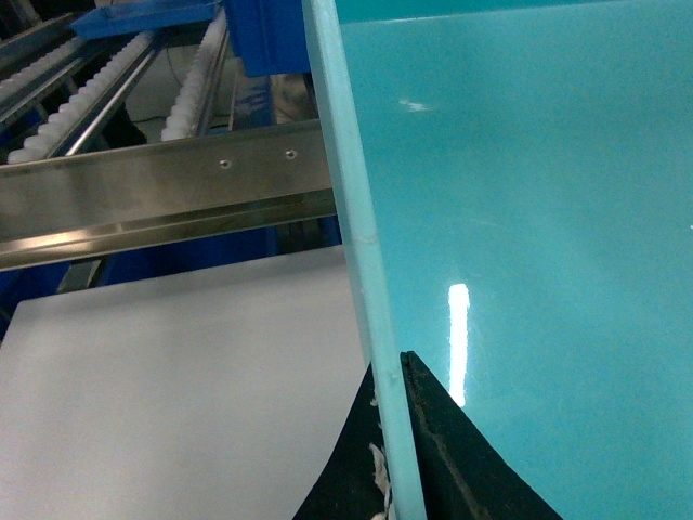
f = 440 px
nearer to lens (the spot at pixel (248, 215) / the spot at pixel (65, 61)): the spot at pixel (248, 215)
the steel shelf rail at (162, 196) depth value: 40.7 cm
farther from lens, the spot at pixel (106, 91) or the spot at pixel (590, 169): the spot at pixel (106, 91)
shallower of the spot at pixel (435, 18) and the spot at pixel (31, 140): the spot at pixel (435, 18)
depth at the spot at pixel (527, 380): 16.7 cm
